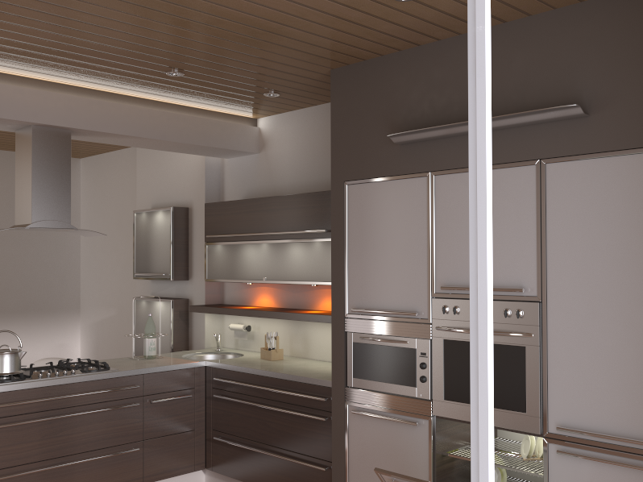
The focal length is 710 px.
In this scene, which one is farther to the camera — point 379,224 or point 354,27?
point 379,224

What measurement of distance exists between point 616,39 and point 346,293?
1.88m

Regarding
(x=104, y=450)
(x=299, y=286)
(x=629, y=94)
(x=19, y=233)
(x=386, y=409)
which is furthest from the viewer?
(x=19, y=233)

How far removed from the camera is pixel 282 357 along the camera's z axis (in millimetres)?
5035

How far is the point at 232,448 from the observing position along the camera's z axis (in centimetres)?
477

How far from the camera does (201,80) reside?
4348mm

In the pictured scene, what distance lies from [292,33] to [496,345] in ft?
5.82

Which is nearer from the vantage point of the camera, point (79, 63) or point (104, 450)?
point (79, 63)

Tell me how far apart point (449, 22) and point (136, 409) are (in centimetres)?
304

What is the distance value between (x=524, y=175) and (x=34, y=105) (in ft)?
9.41

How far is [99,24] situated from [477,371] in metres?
2.63

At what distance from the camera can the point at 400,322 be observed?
374cm

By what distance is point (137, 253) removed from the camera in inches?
242

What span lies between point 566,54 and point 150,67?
88.5 inches

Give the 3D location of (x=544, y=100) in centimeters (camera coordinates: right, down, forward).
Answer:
(99, -62, 317)

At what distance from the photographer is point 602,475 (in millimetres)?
2961

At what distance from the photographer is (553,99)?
3.14 m

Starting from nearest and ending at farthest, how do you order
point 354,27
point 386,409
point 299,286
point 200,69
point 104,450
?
1. point 354,27
2. point 386,409
3. point 200,69
4. point 104,450
5. point 299,286

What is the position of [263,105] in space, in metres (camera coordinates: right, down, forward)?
(-0.41, -0.96, 5.04)

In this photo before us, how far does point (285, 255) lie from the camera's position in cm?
480

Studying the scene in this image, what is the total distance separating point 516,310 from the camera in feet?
10.6

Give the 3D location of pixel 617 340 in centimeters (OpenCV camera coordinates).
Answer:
(122, 41, 293)
